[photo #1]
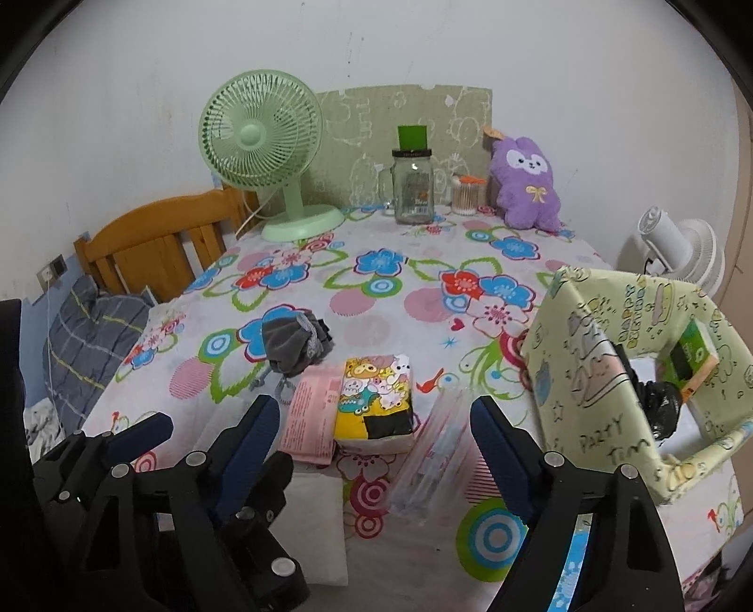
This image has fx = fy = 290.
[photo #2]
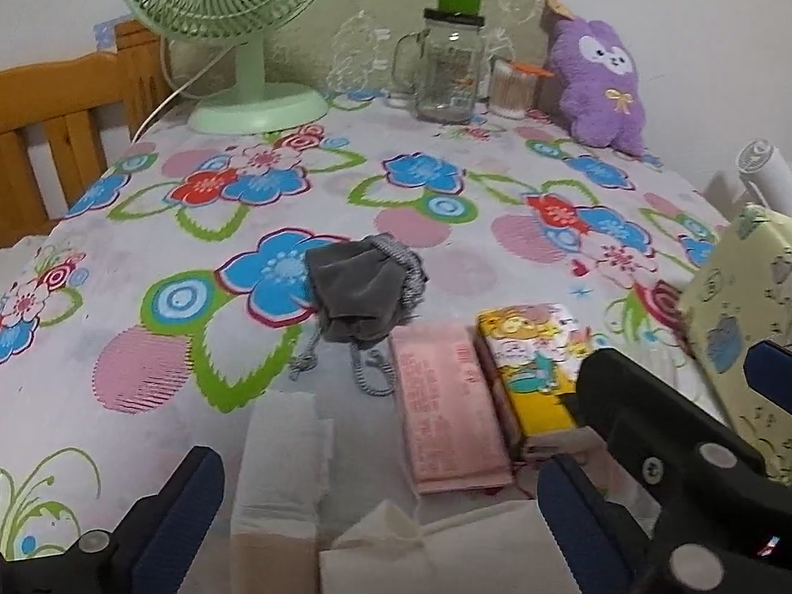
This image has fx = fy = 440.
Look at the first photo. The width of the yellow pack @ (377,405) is 5.0 centimeters.
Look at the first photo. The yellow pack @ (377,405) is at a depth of 18.9 centimeters.
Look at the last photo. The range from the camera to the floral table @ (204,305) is 23.2 centimeters.
